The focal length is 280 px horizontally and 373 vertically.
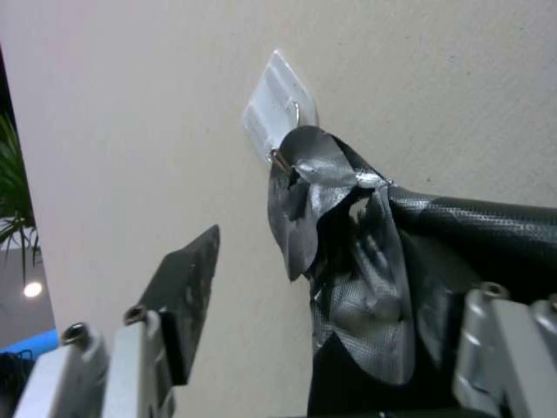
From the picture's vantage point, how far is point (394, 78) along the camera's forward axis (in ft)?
0.410

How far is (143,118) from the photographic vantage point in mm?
252

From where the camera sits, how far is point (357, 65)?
13.5 cm

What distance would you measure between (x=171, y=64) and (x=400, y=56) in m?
0.171

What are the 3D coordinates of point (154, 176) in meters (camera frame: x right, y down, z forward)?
(-0.108, -0.023, 0.247)

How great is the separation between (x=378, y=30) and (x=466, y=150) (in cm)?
5.5

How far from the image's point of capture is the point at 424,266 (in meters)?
0.085

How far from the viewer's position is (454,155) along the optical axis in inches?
4.45

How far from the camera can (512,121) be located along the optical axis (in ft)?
0.334

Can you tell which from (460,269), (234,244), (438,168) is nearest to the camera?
(460,269)

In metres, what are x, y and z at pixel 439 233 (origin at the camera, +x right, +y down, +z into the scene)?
(0.054, 0.005, 0.094)

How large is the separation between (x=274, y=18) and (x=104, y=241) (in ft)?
0.927

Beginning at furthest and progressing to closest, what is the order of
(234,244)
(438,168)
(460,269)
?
(234,244) > (438,168) > (460,269)

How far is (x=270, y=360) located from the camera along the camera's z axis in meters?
0.175

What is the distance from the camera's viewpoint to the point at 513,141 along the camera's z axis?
4.01 inches

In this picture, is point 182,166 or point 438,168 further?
point 182,166

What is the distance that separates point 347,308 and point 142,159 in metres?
0.225

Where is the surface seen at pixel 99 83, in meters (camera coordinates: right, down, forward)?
(-0.192, -0.104, 0.303)

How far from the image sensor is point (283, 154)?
0.118 metres

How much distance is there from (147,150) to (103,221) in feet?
0.405

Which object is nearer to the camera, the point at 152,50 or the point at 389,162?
the point at 389,162

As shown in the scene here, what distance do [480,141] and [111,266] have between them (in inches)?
13.75

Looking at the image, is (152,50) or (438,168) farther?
(152,50)
